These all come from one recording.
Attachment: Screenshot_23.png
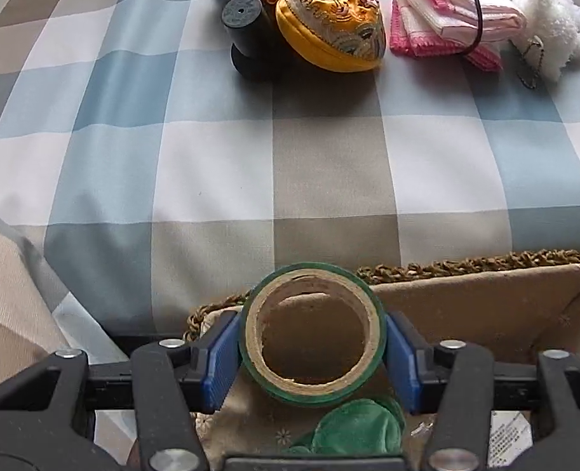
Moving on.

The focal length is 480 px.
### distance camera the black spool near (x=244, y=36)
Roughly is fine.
24 centimeters, roughly.

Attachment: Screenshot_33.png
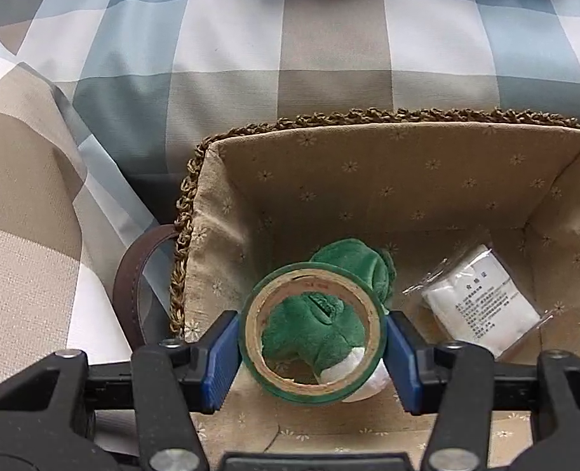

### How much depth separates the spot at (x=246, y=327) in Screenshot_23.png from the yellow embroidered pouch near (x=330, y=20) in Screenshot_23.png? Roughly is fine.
By about 9 centimeters.

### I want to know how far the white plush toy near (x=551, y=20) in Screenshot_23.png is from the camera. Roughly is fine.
Approximately 25 centimeters.

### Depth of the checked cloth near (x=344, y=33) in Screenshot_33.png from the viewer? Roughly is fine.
It's 26 centimeters away.

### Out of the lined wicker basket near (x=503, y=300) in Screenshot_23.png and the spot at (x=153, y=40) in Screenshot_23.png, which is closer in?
It looks like the lined wicker basket near (x=503, y=300) in Screenshot_23.png is nearer.

